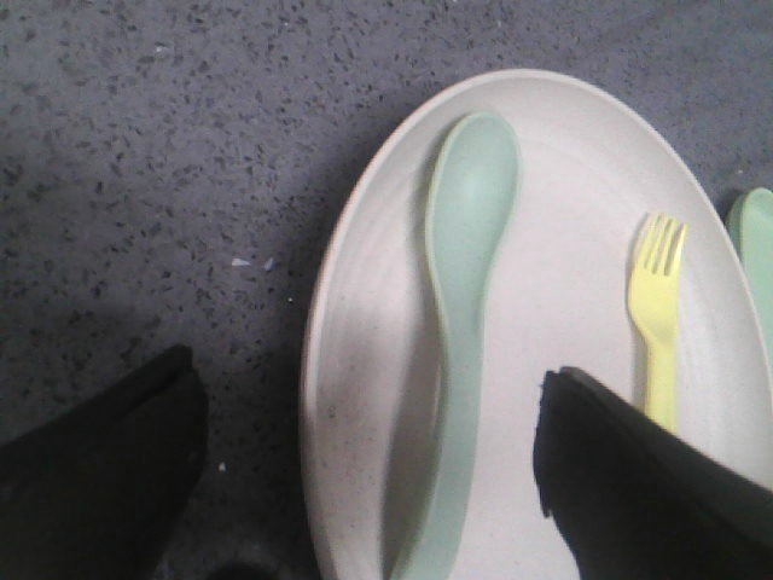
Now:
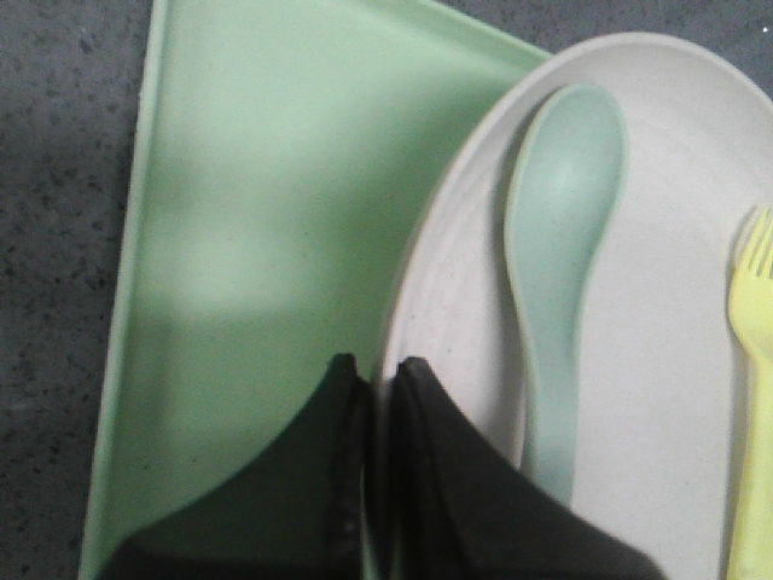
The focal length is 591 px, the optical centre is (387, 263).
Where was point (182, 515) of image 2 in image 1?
on the gripper
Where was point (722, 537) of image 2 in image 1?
out of view
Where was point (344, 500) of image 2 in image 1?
on the gripper
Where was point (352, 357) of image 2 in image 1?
on the gripper
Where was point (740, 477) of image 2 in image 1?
out of view
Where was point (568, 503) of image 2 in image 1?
out of view
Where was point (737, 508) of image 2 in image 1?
out of view
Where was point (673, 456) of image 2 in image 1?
out of view
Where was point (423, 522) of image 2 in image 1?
on the gripper
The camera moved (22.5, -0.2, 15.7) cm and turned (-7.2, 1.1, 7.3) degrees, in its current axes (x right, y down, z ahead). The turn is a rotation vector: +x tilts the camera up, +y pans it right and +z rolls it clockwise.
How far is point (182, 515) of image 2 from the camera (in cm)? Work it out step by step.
In image 1: it moves with the camera, so can't triangulate
Depth: about 6.6 cm
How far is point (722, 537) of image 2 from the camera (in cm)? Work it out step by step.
In image 1: out of view, so can't triangulate
Depth: about 21.0 cm
